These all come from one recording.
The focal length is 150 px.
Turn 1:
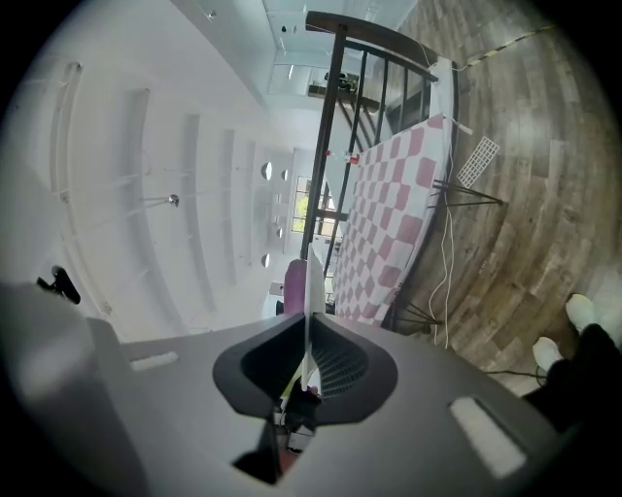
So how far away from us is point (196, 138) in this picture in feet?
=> About 8 ft.
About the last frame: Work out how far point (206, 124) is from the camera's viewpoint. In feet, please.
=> About 9 ft.
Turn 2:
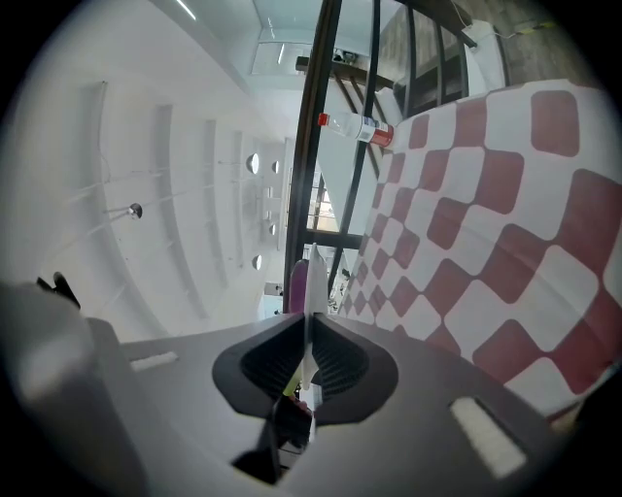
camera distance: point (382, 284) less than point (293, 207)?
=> Yes.
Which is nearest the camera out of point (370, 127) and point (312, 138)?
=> Point (370, 127).
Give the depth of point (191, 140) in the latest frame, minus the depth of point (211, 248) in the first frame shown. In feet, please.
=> -5 ft.
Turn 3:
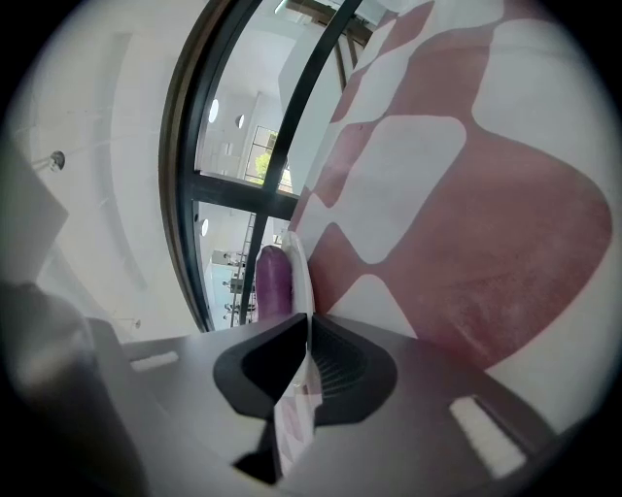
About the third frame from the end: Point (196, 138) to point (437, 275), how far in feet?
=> About 16 ft.
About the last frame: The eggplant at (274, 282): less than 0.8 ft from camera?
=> Yes.
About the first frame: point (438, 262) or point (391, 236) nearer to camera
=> Point (391, 236).
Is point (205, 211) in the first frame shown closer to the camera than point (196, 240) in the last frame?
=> No.
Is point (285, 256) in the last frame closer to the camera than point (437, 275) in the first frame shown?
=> Yes.
